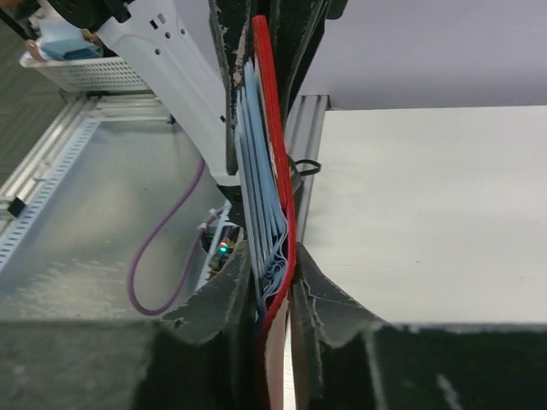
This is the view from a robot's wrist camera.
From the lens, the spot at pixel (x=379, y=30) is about 61.0cm away.
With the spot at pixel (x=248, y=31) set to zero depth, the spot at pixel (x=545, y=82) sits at 48.8cm.
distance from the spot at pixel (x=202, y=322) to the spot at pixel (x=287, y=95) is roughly 9.5cm
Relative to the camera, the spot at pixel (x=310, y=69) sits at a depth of 69.2cm.
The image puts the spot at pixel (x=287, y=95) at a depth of 14.5cm.
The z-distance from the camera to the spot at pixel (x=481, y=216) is 50.8cm.
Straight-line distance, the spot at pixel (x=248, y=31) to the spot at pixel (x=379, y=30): 55.5cm.
